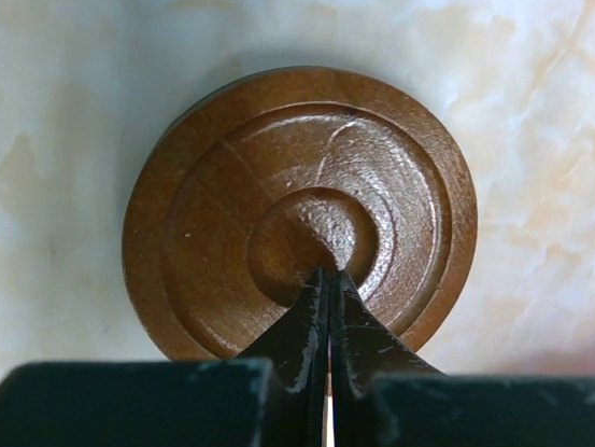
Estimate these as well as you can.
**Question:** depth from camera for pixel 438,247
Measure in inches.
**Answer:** About 5.7 in.

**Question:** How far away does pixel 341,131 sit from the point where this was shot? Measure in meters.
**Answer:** About 0.128 m from the camera.

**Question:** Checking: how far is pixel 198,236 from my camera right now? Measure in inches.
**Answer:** Roughly 5.3 in from the viewpoint.

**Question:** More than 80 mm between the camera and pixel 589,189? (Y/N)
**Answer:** Y

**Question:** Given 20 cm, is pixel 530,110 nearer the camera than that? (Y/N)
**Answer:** Y

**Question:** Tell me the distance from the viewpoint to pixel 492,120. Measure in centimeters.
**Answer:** Approximately 14.5 cm.

